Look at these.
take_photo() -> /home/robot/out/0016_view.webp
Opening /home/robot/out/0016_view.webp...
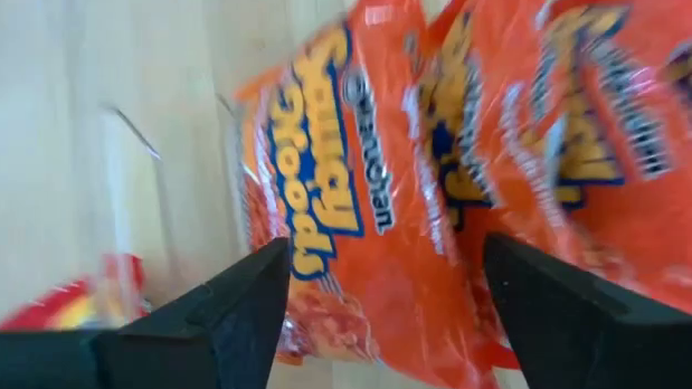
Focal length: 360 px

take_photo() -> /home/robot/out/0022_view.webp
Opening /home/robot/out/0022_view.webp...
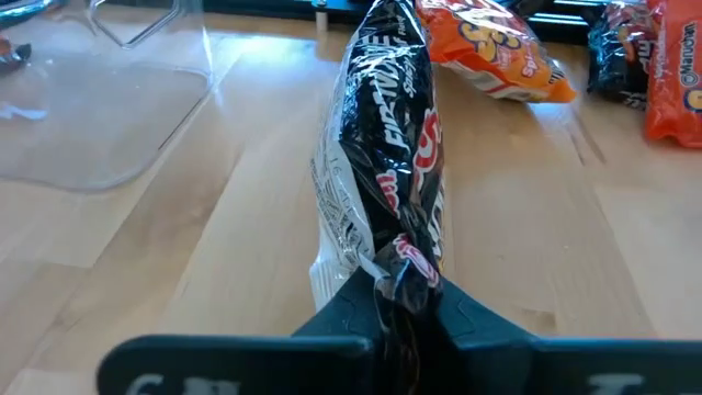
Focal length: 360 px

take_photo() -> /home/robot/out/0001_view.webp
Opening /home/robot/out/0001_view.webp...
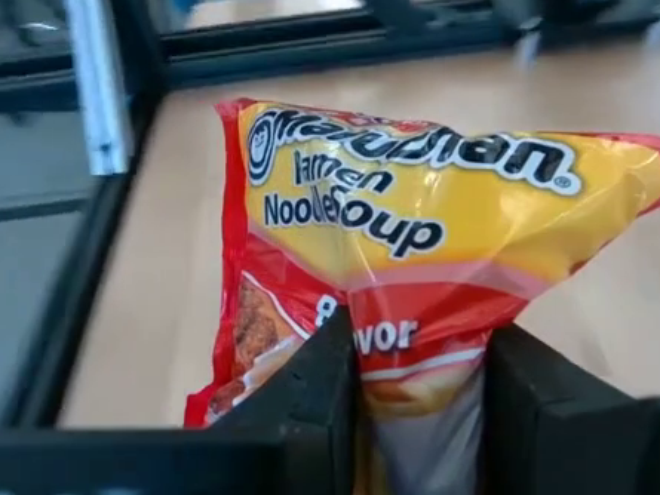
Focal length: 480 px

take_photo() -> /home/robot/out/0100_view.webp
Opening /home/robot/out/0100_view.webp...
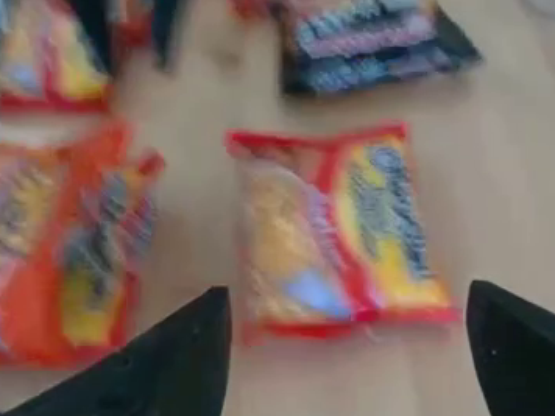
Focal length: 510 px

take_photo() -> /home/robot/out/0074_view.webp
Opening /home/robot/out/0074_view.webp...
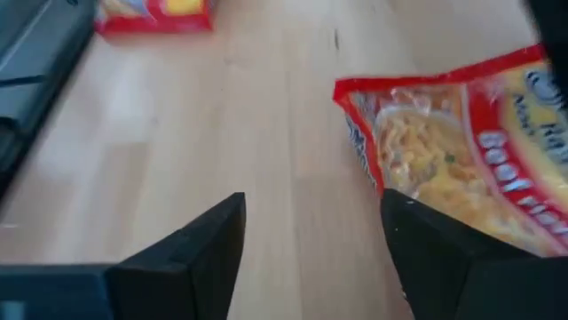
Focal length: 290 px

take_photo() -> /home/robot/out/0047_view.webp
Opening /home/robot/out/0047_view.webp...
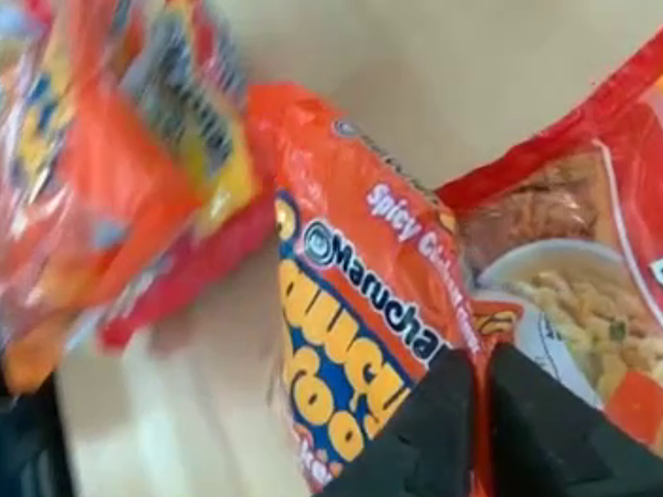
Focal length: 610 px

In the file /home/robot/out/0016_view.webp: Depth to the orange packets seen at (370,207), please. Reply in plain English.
It's roughly 11.1 cm from the lens.
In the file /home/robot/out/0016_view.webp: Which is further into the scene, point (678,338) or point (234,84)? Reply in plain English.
Point (234,84) is the more distant one.
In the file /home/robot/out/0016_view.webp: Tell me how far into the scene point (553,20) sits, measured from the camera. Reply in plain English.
About 10.2 cm.
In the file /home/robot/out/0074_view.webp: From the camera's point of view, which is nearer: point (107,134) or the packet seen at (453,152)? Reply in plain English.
The packet seen at (453,152) is in front.
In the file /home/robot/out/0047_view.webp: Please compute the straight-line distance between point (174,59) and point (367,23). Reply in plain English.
Looks like 8.2 cm.
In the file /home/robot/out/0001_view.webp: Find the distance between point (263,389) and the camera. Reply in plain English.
It's about 6.8 cm away.
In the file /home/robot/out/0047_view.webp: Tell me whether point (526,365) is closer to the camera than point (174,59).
Yes
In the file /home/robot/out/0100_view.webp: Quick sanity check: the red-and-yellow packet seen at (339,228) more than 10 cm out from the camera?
Yes
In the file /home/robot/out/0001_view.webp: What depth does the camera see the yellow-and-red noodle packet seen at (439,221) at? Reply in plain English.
8.1 cm from the camera.
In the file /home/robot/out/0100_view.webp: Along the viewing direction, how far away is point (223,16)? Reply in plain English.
The camera is 46.3 cm from point (223,16).
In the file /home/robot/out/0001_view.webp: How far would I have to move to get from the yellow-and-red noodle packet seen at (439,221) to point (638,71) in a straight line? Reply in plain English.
I get 33.6 cm.
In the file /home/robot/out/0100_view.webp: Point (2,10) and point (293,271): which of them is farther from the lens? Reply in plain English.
Point (2,10) is further away.
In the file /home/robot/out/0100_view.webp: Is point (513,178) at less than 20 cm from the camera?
No
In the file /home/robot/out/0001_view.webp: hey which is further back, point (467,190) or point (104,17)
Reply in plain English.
I think point (104,17).
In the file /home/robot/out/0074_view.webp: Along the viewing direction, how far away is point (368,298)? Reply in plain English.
Around 12.5 cm.
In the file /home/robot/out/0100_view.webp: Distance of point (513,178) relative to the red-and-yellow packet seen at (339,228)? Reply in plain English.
~12.7 cm
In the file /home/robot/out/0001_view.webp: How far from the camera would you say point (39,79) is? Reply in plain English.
It's about 38.6 cm away.
